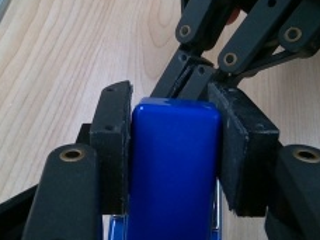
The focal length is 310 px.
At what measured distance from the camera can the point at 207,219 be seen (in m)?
0.087

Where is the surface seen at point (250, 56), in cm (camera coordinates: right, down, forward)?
(3.2, -2.3, 10.9)

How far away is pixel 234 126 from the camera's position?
7.7 centimetres

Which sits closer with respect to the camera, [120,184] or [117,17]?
[120,184]

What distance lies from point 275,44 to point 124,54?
0.443 feet

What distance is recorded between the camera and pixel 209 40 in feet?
0.436

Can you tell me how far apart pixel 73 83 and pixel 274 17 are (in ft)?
0.491

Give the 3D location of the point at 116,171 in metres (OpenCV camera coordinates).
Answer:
(-0.011, 0.013, 0.075)

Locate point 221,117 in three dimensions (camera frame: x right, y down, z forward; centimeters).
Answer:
(1.6, -0.1, 8.4)

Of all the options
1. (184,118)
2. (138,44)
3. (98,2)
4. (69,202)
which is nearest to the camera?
(69,202)

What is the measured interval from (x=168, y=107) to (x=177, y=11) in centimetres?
18.5

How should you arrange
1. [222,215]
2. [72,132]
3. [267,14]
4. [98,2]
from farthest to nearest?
[98,2]
[72,132]
[222,215]
[267,14]

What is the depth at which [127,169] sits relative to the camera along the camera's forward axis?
0.259 feet

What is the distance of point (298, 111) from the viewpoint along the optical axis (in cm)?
19.9

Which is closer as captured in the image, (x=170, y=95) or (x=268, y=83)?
(x=170, y=95)

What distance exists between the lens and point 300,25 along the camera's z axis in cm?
10.0

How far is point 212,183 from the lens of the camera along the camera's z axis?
0.277 feet

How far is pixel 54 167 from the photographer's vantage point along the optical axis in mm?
66

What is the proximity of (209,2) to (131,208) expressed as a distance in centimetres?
8.3

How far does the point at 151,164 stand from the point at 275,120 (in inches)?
5.39

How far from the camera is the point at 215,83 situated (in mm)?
116

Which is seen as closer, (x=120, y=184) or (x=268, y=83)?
(x=120, y=184)

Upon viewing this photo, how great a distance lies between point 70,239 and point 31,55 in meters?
0.210
